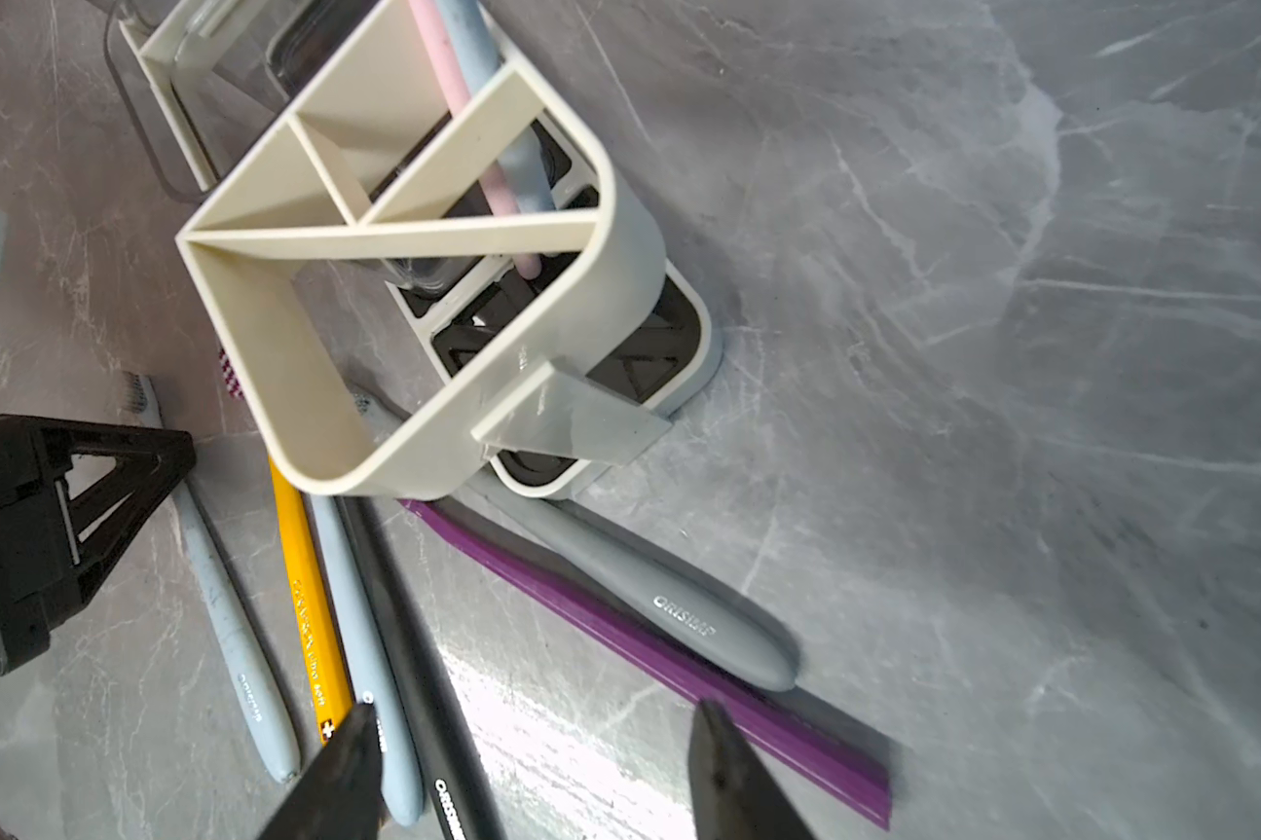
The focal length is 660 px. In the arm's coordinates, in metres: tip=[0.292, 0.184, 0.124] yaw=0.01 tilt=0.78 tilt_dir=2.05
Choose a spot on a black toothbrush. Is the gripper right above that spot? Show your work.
Black toothbrush: pixel (421, 684)
Where the gripper would land: (687, 630)
Gap right in the picture ≈ -0.092 m
Gap up in the picture ≈ -0.023 m
Picture right, in the arm's axes = (cos(yaw), sin(yaw)) = (cos(0.01), sin(0.01)) = (1.000, 0.010)
Picture up, in the arm's axes = (-sin(yaw), cos(yaw)) = (-0.010, 1.000)
Move = gap right * picture right + gap up * picture up = -0.092 * (1.000, 0.010) + (-0.023) * (-0.010, 1.000) = (-0.092, -0.024) m
New position = tip + move = (0.292, 0.184) + (-0.092, -0.024) = (0.200, 0.160) m
Length of the move = sqrt((-0.092)^2 + (-0.024)^2) = 0.095 m
Lined up (within 0.02 m)? 0.095 >= 0.02, so no
